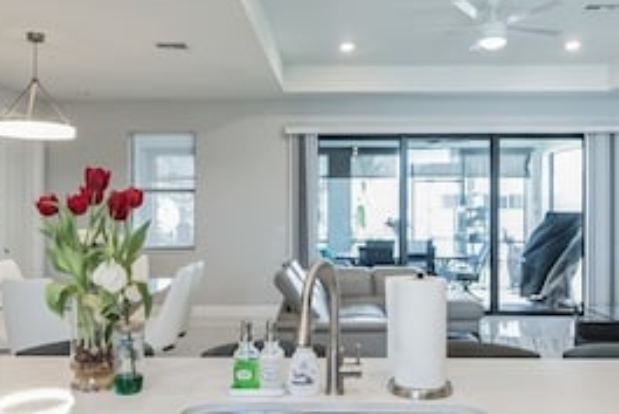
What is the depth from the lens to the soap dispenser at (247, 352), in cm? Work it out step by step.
Opposite edges: (249, 321), (244, 392)
Real span across the view ≈ 18.3 cm
Span in the image = √((249 - 244)² + (392 - 321)²) = 71 px
Focal length ≈ 660 px
Distance from the camera = focal length · real span / span in the image = 660 · 18.3 / 71 = 170.1 cm
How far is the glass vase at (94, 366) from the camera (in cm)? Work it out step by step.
Opposite edges: (84, 342), (84, 391)
Real span across the view ≈ 12.9 cm
Span in the image = 391 - 342 = 49 px
Distance from the camera = focal length · real span / span in the image = 660 · 12.9 / 49 = 173.8 cm
